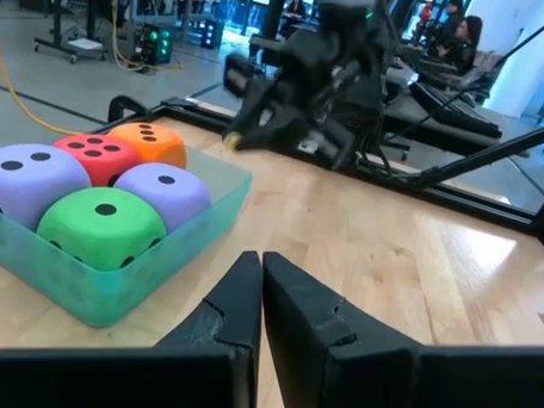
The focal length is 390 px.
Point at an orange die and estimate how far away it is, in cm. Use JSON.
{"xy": [154, 140], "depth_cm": 45.0}
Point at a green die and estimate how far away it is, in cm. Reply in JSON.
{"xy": [100, 223], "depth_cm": 29.6}
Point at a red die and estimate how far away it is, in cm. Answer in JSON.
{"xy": [106, 155], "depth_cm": 39.2}
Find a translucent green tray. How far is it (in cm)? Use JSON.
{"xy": [98, 295], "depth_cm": 29.0}
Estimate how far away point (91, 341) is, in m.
0.297
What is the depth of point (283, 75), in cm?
43.8
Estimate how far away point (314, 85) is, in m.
0.422
